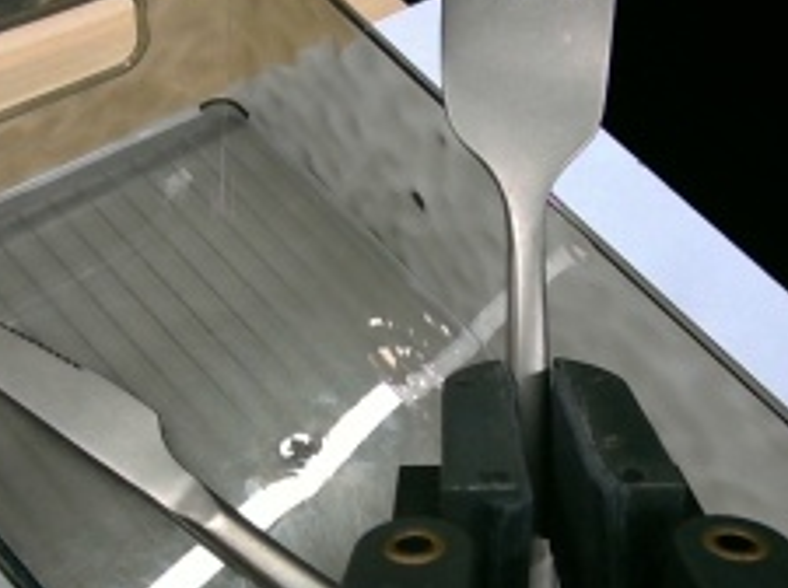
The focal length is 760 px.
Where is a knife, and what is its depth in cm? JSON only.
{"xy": [71, 397], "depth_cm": 21.9}
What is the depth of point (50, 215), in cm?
24.8
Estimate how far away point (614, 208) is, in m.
0.328
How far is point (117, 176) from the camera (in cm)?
26.1
